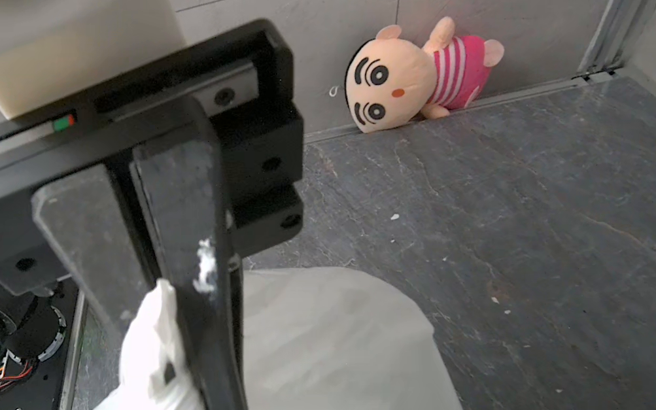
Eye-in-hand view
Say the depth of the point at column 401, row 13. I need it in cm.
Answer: 63.9 cm.
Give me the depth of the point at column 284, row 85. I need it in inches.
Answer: 5.0 in.
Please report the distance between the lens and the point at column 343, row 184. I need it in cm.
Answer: 59.4 cm.
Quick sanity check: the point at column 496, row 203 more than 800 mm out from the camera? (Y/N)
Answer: N.
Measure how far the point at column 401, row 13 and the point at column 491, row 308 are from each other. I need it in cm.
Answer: 37.0 cm.
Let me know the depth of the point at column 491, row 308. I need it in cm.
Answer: 47.1 cm.
